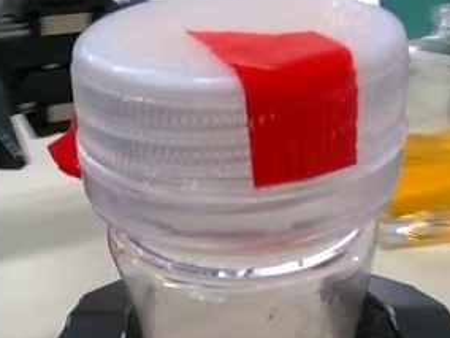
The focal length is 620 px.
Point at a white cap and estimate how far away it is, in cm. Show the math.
Location: (160, 107)
Edge pixels: (78, 129), (403, 108)
Span in the image = sqrt((403 - 78)**2 + (129 - 108)**2) = 326 px
Real span ~ 3.5 cm
Depth = focal length * real span / span in the image = 620 * 3.5 / 326 = 6.7 cm
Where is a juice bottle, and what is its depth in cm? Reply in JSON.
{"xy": [241, 126], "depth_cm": 6.0}
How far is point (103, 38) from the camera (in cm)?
6.8
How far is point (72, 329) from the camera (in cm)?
7.7
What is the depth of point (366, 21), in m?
0.070
